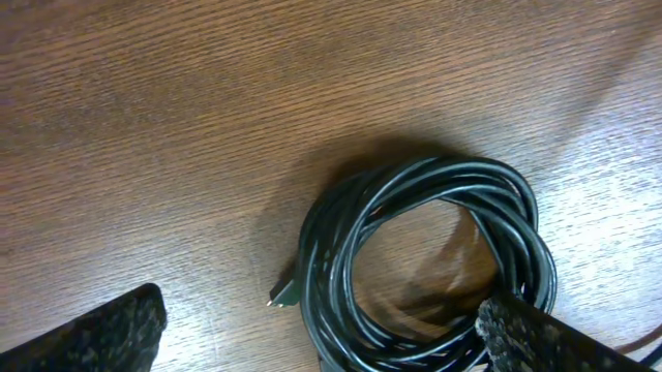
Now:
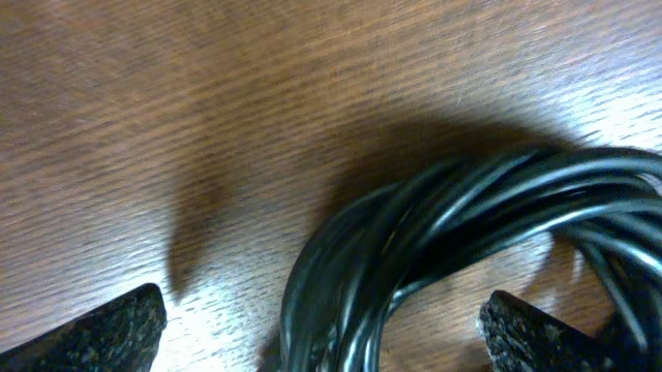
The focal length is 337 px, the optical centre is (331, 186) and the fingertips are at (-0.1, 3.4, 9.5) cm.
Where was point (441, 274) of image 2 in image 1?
[388, 218]
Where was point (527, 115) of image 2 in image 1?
[444, 138]
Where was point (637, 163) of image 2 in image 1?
[498, 168]
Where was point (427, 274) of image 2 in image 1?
[382, 216]
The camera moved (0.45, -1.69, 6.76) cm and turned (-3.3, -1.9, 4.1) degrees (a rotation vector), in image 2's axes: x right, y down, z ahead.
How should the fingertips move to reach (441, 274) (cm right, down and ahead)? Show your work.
Same point in image 1: (388, 218)
Lens distortion: small
With the camera's turn undone = (388, 218) rotated by (3.3, 1.9, -4.1) degrees = (401, 194)
Shift in y = 194 - 274 = -80 px
Pixels from centre = 194 - 186 = 8 px
Depth = (focal length * move down - pixels from centre * move ahead) / shift = (337 * (-1.69) - 8 * 6.76) / (-80) = (-569.53 - 54.08) / (-80) = -623.61 / (-80) = 7.8 cm
Right of the camera = (x - centre x) * depth / focal length = (441 - 331) * 7.8 / 337 = 2.5 cm
Down from the camera = (y - centre y) * depth / focal length = (274 - 186) * 7.8 / 337 = 2.0 cm
From the fingertips = (right, down, depth) - fingertips = (2.5, 2.0, 7.8) - (-0.1, 3.4, 9.5) = (2.6, -1.4, -1.7) cm
If I closed now, would that point be between the fingertips? no
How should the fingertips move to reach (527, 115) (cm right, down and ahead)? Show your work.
Same point in image 1: (444, 138)
Lens distortion: small
With the camera's turn undone = (444, 138) rotated by (3.3, 1.9, -4.1) degrees = (453, 109)
Shift in x = 453 - 527 = -74 px
Pixels from centre = 453 - 331 = 122 px
Depth = (focal length * move right - pixels from centre * move ahead) / shift = (337 * 0.45 - 122 * 6.76) / (-74) = (151.65 - 824.72) / (-74) = -673.07 / (-74) = 9.1 cm
Right of the camera = (x - centre x) * depth / focal length = (527 - 331) * 9.1 / 337 = 5.3 cm
Down from the camera = (y - centre y) * depth / focal length = (115 - 186) * 9.1 / 337 = -1.9 cm
From the fingertips = (right, down, depth) - fingertips = (5.3, -1.9, 9.1) - (-0.1, 3.4, 9.5) = (5.4, -5.3, -0.4) cm
If I closed now, would that point be between the fingertips? no
